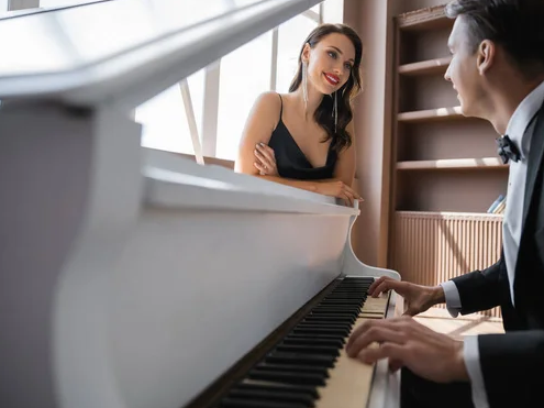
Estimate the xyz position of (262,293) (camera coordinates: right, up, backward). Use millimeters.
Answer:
(-16, -144, -790)

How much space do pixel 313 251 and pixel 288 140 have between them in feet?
3.41

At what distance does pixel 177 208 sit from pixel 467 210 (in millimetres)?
4062

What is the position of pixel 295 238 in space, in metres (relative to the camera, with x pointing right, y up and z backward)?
(0.05, -0.07, -0.99)

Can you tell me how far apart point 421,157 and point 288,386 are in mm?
4108

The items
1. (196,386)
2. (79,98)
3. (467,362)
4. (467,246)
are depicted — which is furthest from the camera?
(467,246)

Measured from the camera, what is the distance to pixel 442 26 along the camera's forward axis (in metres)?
4.23

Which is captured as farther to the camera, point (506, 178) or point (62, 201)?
point (506, 178)

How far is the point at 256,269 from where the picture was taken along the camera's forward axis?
2.48 feet

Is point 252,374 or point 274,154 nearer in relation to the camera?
point 252,374

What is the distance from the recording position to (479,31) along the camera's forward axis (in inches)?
41.9

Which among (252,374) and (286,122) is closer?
(252,374)

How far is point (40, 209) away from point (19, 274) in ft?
0.16

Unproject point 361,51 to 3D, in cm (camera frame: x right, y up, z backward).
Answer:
(42, 71, -225)

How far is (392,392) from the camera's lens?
0.65 metres

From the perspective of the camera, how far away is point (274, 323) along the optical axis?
2.80 ft

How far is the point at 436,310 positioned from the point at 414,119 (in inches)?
64.4

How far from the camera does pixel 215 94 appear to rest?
129 inches

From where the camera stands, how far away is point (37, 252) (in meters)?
0.33

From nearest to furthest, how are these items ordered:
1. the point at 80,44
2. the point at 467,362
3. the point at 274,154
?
1. the point at 80,44
2. the point at 467,362
3. the point at 274,154

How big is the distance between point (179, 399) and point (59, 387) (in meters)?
0.21

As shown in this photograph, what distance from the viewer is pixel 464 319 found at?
3.69 metres

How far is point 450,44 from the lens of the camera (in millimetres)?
1170
